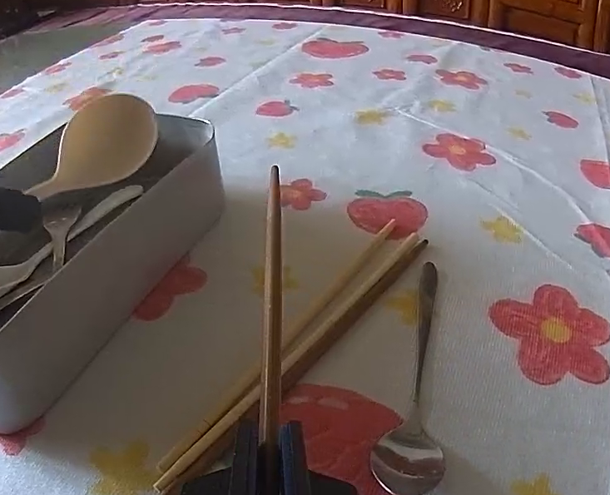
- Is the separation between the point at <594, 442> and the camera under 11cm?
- nope
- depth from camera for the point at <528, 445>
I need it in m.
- roughly 0.188m
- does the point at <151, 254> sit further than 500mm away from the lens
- nope
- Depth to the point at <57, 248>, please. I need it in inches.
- roughly 11.0in
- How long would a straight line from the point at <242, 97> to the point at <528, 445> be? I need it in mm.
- roughly 390mm
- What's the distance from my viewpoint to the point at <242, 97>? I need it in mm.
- roughly 470mm
